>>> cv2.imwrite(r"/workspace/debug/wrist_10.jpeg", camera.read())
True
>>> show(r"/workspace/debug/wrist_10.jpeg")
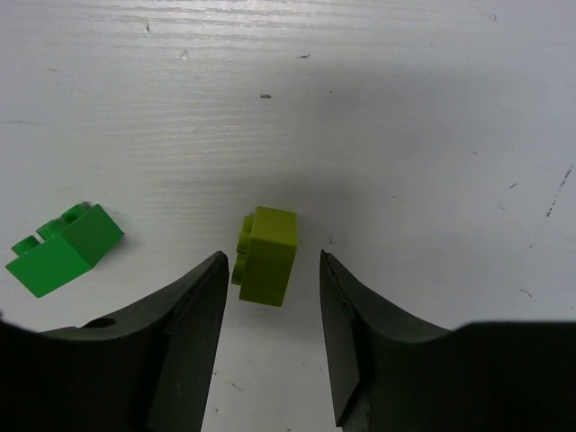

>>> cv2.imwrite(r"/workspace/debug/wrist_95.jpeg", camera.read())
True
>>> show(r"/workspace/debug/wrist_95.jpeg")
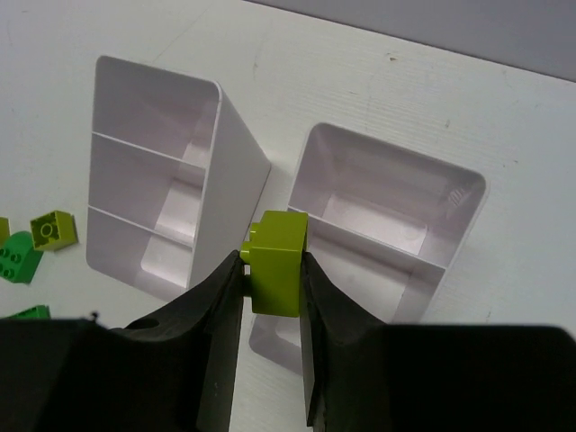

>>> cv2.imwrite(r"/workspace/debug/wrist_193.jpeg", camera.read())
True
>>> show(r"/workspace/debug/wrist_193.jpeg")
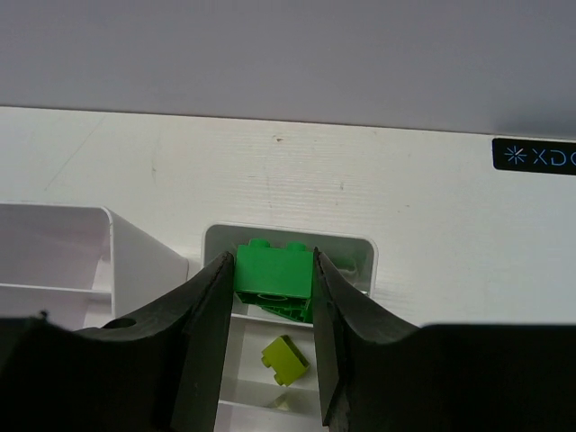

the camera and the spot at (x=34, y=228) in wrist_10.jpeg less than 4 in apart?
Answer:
no
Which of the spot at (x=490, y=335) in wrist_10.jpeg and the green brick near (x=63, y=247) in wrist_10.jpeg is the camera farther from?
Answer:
the green brick near (x=63, y=247) in wrist_10.jpeg
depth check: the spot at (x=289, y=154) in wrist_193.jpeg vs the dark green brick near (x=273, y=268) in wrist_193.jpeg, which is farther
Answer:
the spot at (x=289, y=154) in wrist_193.jpeg
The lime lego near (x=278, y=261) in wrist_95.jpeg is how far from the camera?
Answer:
5.0 in
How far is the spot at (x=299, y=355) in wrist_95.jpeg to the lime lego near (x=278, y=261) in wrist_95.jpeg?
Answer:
7.5 in
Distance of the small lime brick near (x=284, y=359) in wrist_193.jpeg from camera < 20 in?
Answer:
yes
